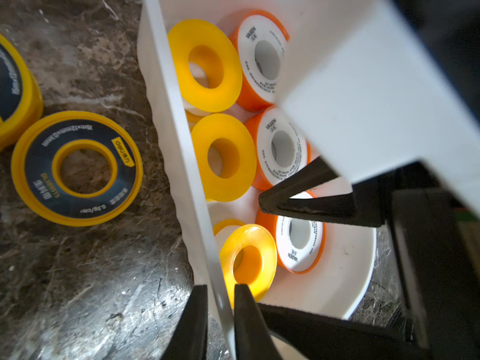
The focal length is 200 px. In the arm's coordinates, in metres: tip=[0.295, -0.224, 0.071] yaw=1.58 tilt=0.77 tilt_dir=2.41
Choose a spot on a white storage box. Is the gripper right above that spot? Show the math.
White storage box: at (327, 291)
Going straight down, the gripper lands at: (220, 293)
Error right in the image ≈ 0.114 m
Error up in the image ≈ -0.031 m
Image right, in the arm's axes = (cos(yaw), sin(yaw)) = (cos(1.58), sin(1.58)) = (-0.009, 1.000)
Image up, in the arm's axes = (-sin(yaw), cos(yaw)) = (-1.000, -0.009)
Move = error right · image right + error up · image up = 0.114 · (-0.009, 1.000) + (-0.031) · (-1.000, -0.009) = (0.030, 0.114) m
New position = tip + move = (0.295, -0.224) + (0.030, 0.114) = (0.325, -0.110) m
Length of the move = √(0.030² + 0.114²) = 0.118 m
Lined up (within 0.02 m)? 0.118 ≥ 0.02, so no
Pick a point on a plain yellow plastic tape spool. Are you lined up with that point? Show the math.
Plain yellow plastic tape spool: at (201, 45)
Going straight down, the gripper lands at: (220, 293)
Error right in the image ≈ 0.007 m, ignoring height (the point only appears left of the landing spot because of the viewpoint)
Error up in the image ≈ 0.138 m
Image right, in the arm's axes = (cos(yaw), sin(yaw)) = (cos(1.58), sin(1.58)) = (-0.009, 1.000)
Image up, in the arm's axes = (-sin(yaw), cos(yaw)) = (-1.000, -0.009)
Move = error right · image right + error up · image up = 0.007 · (-0.009, 1.000) + 0.138 · (-1.000, -0.009) = (-0.138, 0.006) m
New position = tip + move = (0.295, -0.224) + (-0.138, 0.006) = (0.157, -0.218) m
Length of the move = √((-0.138)² + 0.006²) = 0.138 m
Lined up (within 0.02 m)? 0.138 ≥ 0.02, so no
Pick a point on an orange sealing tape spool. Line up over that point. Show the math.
Orange sealing tape spool: at (259, 38)
Going straight down, the gripper lands at: (220, 293)
Error right in the image ≈ 0.061 m
Error up in the image ≈ 0.164 m
Image right, in the arm's axes = (cos(yaw), sin(yaw)) = (cos(1.58), sin(1.58)) = (-0.009, 1.000)
Image up, in the arm's axes = (-sin(yaw), cos(yaw)) = (-1.000, -0.009)
Move = error right · image right + error up · image up = 0.061 · (-0.009, 1.000) + 0.164 · (-1.000, -0.009) = (-0.165, 0.060) m
New position = tip + move = (0.295, -0.224) + (-0.165, 0.060) = (0.130, -0.164) m
Length of the move = √((-0.165)² + 0.060²) = 0.176 m
Lined up to begin with (within 0.02 m)? 0.176 ≥ 0.02, so no
